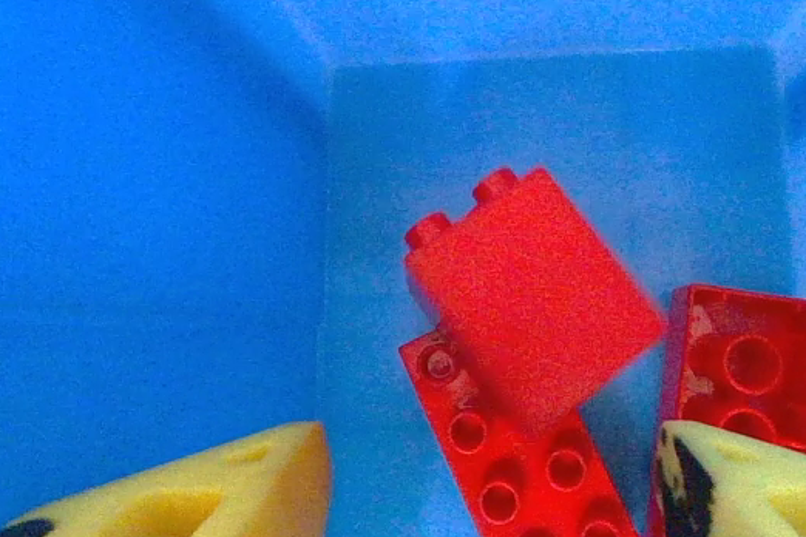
### I need the distance from the fingertips to the flat red brick @ column 528, row 502.
Approx. 1.8 in

